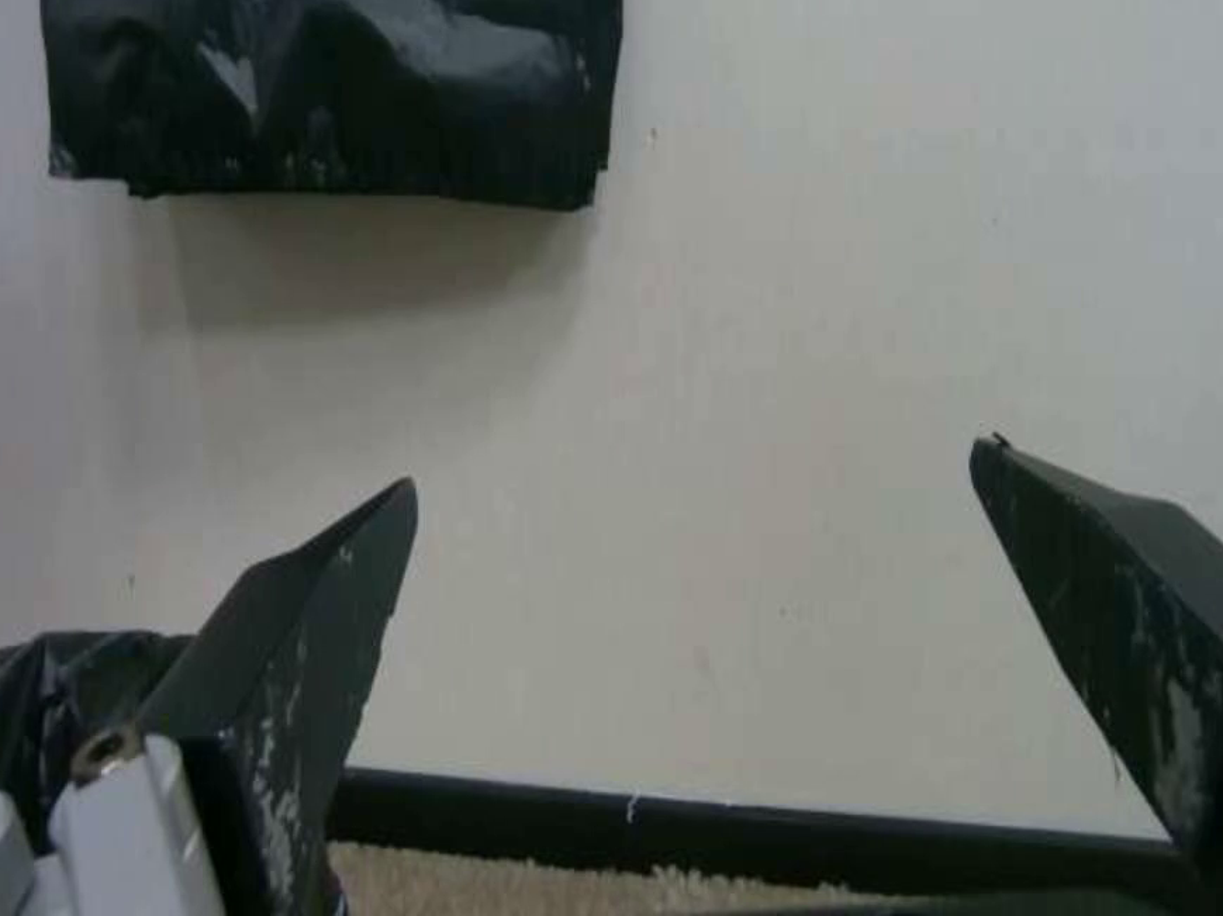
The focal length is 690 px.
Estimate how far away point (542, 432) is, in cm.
51.9
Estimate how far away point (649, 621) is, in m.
0.56
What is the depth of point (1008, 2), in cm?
43.6
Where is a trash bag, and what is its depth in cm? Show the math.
Position in the image: (410, 48)
Endpoints: (47, 56), (617, 56)
Span in the image = 617 - 47 = 570 px
Real span ≈ 32.4 cm
Depth = focal length * real span / span in the image = 690 * 32.4 / 570 = 39.2 cm
